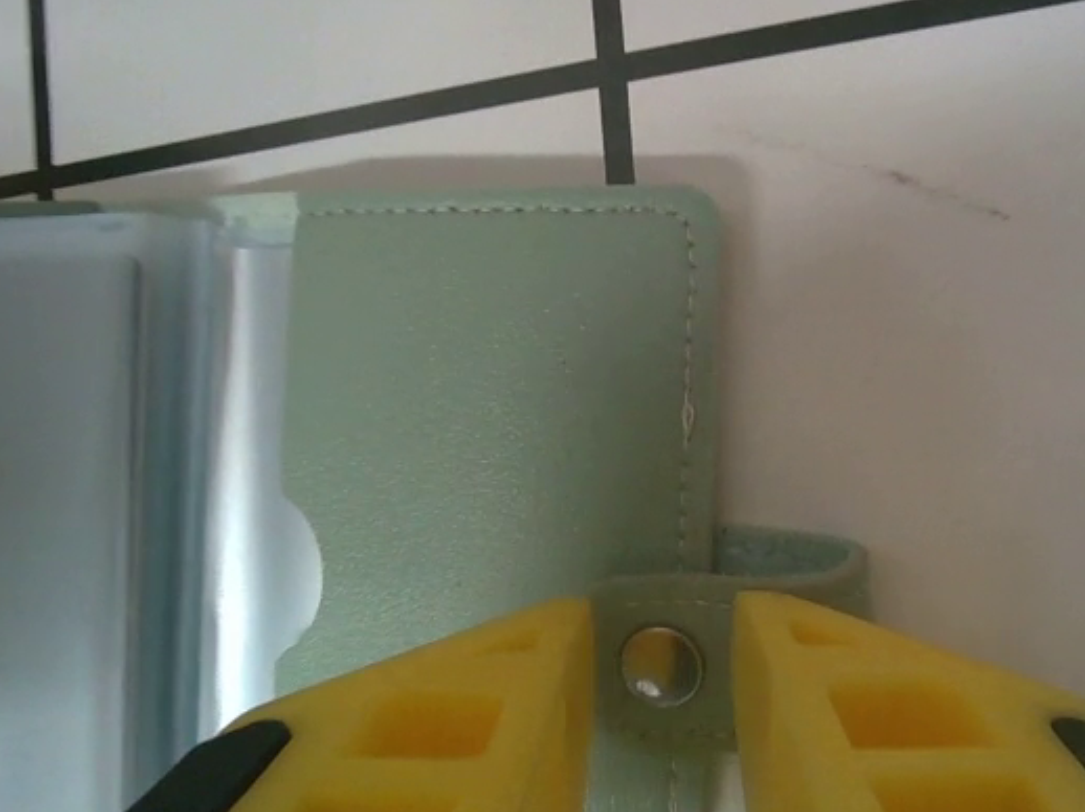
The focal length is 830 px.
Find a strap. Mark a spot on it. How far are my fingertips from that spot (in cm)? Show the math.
Where the fingertips would meet: pixel (666, 640), depth ≈ 9.3 cm
Strap: pixel (820, 568), depth ≈ 10.1 cm
Forward = object depth - fingertip depth = 10.1 - 9.3 = 0.8 cm
Right of the fingertips ≈ 1.9 cm
Down from the fingertips ≈ -0.6 cm
Distance = √(forward² + right² + down²) = √(0.8² + 1.9² + (-0.6)²) = 2.1 cm
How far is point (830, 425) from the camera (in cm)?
10.3
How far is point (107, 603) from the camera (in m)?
0.121
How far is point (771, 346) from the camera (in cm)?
10.5
